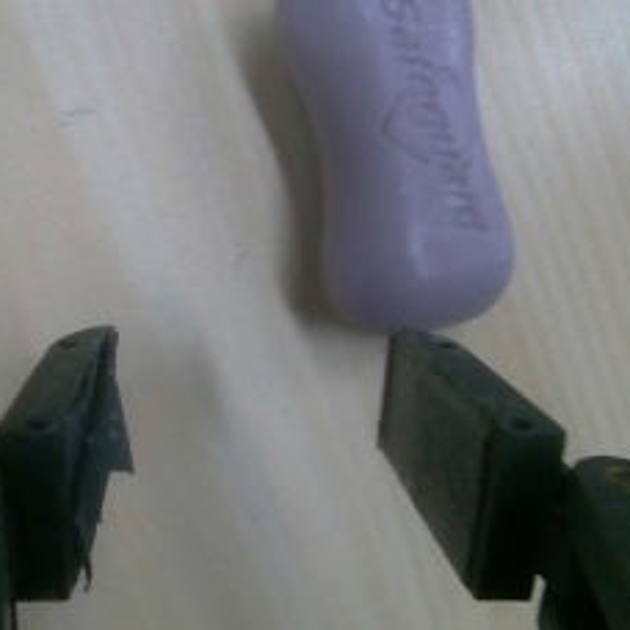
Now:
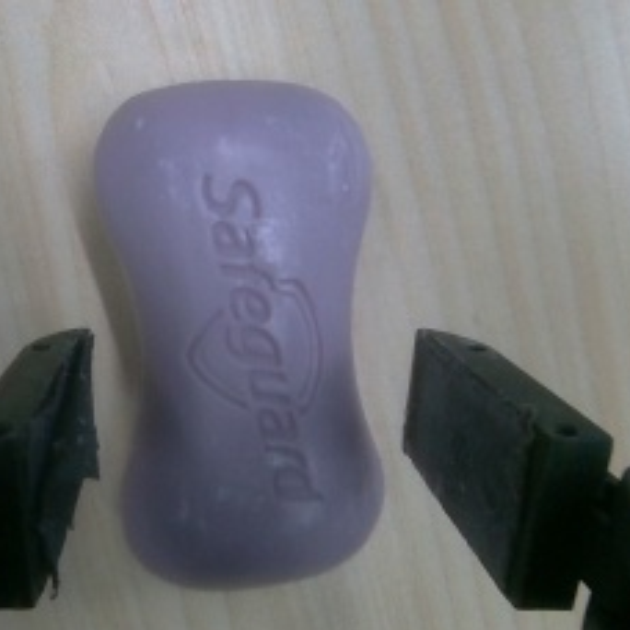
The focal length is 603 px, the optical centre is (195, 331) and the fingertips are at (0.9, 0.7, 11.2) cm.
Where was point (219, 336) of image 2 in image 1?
[404, 111]
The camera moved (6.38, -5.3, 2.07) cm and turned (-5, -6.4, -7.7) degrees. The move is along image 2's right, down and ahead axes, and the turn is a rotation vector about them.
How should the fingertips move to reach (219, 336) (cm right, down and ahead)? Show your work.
In image 1: (404, 111)
Lens distortion: small
Without the rotation = (404, 111) rotated by (5, 6.4, 7.7) degrees = (526, 74)
Disparity in x = 526 - 219 = 307 px
Pixels from centre = 526 - 195 = 331 px
Depth = (focal length × move right - pixels from centre × move ahead) / disparity = (603 × 6.38 - 331 × 2.07) / 307 = (3847.14 - 685.17) / 307 = 3161.97 / 307 = 10.3 cm
Right of the camera = (x - centre x) × depth / focal length = (219 - 195) × 10.3 / 603 = 0.4 cm
Down from the camera = (y - centre y) × depth / focal length = (336 - 331) × 10.3 / 603 = 0.1 cm
From the fingertips = (right, down, depth) - fingertips = (0.4, 0.1, 10.3) - (0.9, 0.7, 11.2) = (-0.5, -0.6, -0.9) cm
Between the fingers? yes
